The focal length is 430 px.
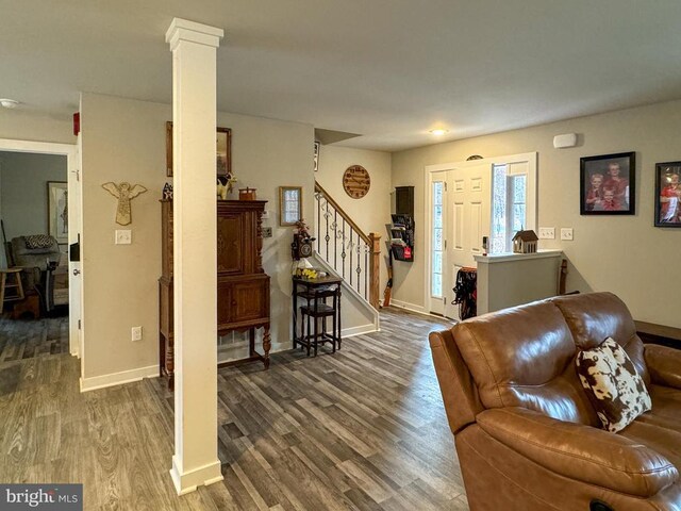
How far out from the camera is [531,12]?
2162 mm

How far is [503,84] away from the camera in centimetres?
332

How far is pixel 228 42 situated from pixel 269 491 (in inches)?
99.0

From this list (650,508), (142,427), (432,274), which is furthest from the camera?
(432,274)

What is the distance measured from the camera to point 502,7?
2.12 meters

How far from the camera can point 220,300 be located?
3.73m

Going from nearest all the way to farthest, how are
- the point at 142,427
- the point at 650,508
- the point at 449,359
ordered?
the point at 650,508 → the point at 449,359 → the point at 142,427

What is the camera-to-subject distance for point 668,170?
12.4 ft

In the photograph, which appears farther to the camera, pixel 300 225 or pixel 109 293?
pixel 300 225

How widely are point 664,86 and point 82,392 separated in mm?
5277

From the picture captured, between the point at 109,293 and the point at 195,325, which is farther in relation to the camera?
the point at 109,293

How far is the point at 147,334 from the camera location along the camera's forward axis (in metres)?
3.82

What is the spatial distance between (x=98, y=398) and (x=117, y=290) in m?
0.89

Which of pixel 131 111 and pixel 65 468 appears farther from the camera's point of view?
pixel 131 111

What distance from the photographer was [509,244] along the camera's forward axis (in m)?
5.18

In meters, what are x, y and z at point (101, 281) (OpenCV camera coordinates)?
(-2.02, 0.22, 3.60)

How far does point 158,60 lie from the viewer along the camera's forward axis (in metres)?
2.77

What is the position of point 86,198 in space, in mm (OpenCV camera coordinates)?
(-2085, -468, 3492)

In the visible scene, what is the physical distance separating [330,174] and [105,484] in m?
4.73

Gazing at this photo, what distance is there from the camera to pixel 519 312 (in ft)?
6.70

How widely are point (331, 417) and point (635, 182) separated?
3524 mm

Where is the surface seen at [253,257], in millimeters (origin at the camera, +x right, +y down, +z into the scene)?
(-798, 15, 3914)

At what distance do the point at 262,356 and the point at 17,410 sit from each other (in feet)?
6.48
